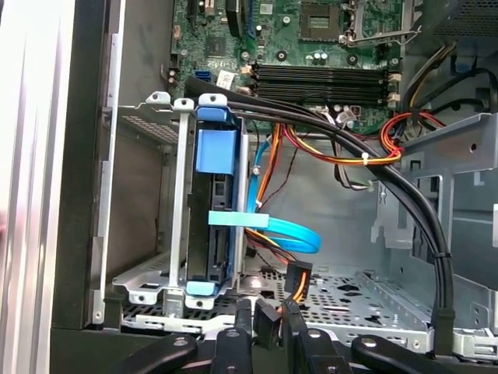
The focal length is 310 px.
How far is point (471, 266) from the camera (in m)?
0.195
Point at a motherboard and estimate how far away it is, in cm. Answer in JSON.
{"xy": [308, 54], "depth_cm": 32.6}
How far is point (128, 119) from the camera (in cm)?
22.5
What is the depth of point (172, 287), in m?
0.189
